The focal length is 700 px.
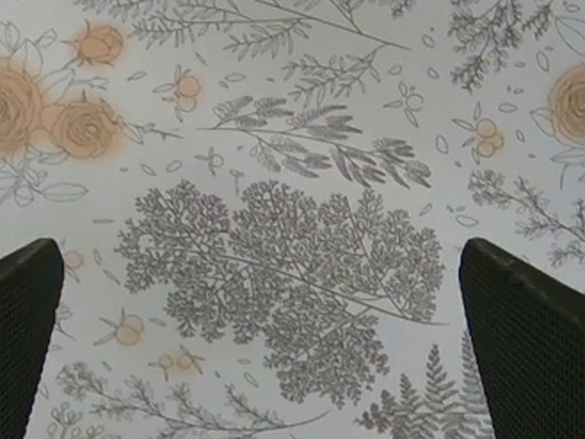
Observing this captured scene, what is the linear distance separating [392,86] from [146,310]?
15.7 centimetres

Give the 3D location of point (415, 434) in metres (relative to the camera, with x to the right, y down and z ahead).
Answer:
(0.060, 0.106, 0.355)

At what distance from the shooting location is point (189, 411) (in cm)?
34.3

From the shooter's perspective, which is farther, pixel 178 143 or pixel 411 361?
pixel 411 361

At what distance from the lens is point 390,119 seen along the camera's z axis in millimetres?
330

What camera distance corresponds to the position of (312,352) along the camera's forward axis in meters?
0.34

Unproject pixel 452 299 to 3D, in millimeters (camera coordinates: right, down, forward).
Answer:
(77, 38, 346)

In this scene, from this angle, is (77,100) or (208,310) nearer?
(77,100)

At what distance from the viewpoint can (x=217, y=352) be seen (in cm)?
33.9

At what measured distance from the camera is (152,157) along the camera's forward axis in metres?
0.32

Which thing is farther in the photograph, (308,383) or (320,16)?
(308,383)

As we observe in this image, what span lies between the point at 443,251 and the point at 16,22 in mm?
227

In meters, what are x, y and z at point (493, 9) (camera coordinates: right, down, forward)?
(0.095, -0.099, 0.326)

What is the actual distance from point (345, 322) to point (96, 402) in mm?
125

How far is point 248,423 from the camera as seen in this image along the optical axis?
0.35 m

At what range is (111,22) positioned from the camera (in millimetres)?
311

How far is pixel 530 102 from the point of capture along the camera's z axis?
1.098ft

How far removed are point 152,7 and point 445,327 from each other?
0.678 ft

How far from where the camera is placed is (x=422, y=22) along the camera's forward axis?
32.4 cm

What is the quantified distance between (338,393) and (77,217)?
15.1 cm
